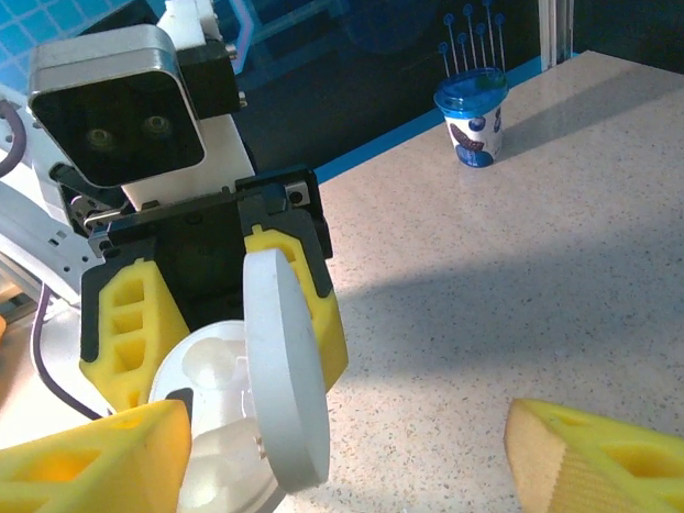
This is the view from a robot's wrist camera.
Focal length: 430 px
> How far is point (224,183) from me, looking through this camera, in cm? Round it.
About 19 cm.
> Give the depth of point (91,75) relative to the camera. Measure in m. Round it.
0.12 m from the camera.
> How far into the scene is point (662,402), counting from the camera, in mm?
329 mm.
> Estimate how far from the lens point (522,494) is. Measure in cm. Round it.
Somewhere near 9 cm.
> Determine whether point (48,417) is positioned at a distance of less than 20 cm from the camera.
Nope.
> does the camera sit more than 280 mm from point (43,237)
Yep.
